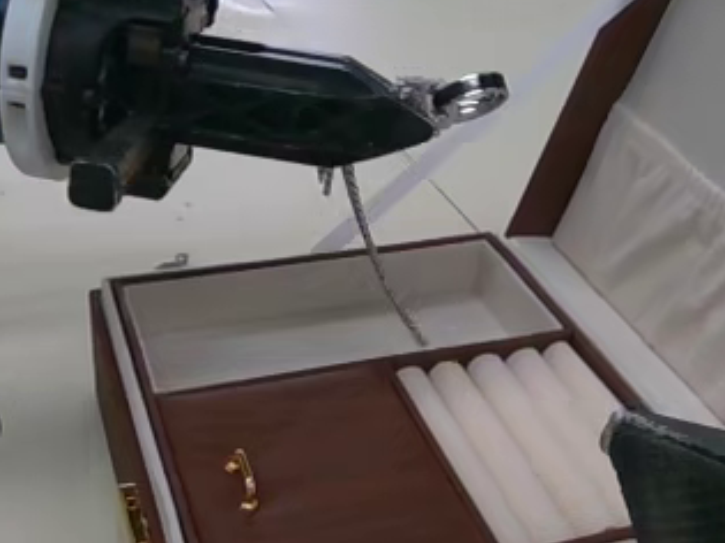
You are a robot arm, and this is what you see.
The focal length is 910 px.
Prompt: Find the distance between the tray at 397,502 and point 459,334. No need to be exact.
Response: 11cm.

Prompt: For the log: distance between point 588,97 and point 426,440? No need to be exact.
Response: 16cm.

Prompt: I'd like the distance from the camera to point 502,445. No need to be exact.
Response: 27cm.

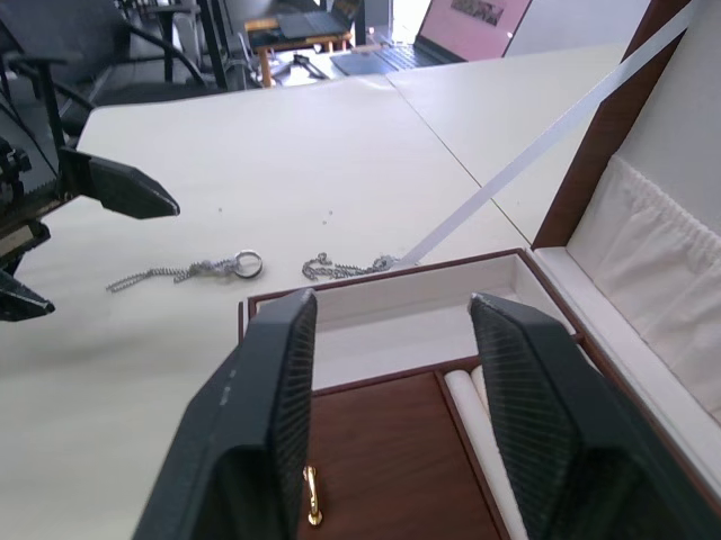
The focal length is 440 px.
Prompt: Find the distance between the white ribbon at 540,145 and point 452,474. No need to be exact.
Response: 15cm.

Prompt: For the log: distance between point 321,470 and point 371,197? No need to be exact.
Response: 27cm.

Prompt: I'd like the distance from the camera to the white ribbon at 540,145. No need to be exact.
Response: 21cm.

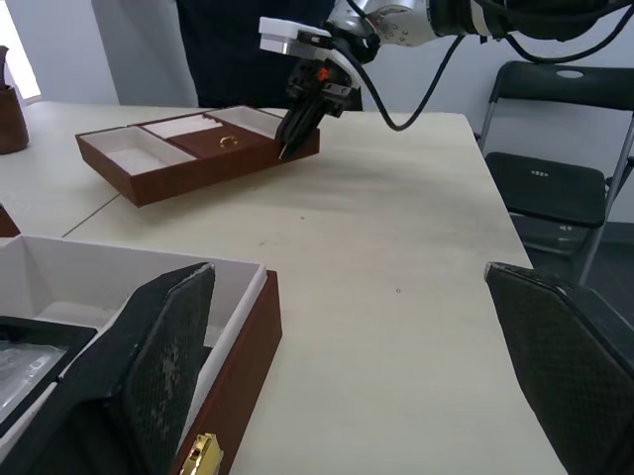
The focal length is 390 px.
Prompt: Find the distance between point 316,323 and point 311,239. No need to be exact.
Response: 10cm.

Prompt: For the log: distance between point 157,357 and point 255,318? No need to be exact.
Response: 12cm.

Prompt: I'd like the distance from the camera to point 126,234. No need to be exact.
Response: 35cm.

